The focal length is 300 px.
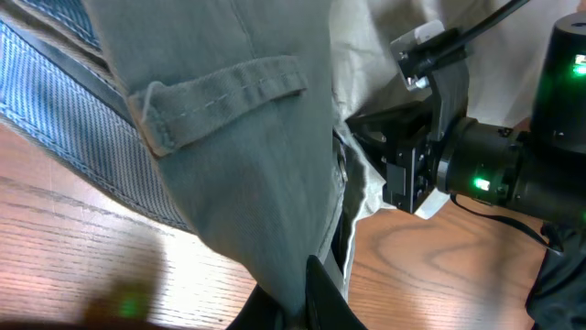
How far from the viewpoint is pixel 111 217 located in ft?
0.860

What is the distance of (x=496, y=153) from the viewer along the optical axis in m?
0.193

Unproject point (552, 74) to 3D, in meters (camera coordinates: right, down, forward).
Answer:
(0.128, -0.045, 0.146)

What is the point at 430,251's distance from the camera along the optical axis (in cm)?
40.0

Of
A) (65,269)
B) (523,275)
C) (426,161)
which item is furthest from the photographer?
(523,275)

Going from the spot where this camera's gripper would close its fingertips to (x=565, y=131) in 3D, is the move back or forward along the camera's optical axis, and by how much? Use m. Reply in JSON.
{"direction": "forward", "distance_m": 0.057}

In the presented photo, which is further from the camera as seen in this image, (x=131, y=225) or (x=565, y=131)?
(x=131, y=225)

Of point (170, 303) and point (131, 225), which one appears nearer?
point (131, 225)

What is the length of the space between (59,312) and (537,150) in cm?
39.8

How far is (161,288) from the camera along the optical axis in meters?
0.293

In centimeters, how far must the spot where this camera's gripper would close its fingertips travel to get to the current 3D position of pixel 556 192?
17.3

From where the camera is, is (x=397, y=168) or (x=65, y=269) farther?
(x=65, y=269)

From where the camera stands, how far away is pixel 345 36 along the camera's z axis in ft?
0.950

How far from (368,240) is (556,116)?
243 mm

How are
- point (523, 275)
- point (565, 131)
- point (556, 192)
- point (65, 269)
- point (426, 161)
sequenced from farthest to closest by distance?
point (523, 275) > point (65, 269) > point (426, 161) > point (556, 192) > point (565, 131)

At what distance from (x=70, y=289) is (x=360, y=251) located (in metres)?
0.298

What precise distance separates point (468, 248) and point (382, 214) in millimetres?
169

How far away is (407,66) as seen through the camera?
0.658 feet

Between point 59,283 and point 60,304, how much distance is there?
22 millimetres

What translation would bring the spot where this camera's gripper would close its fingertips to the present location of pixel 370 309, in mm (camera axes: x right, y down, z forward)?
(100, 156, 295)

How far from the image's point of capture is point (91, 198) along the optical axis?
0.830 feet

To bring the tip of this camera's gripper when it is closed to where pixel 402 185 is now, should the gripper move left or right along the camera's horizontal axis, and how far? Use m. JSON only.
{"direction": "right", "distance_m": 0.082}

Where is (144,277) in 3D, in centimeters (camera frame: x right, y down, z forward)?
(-14.6, 10.7, 28.4)

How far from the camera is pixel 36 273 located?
0.254m

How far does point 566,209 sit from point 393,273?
246 mm

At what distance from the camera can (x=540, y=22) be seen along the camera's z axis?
12.56 inches

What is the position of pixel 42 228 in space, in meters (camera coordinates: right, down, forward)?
(-0.212, 0.053, 0.247)
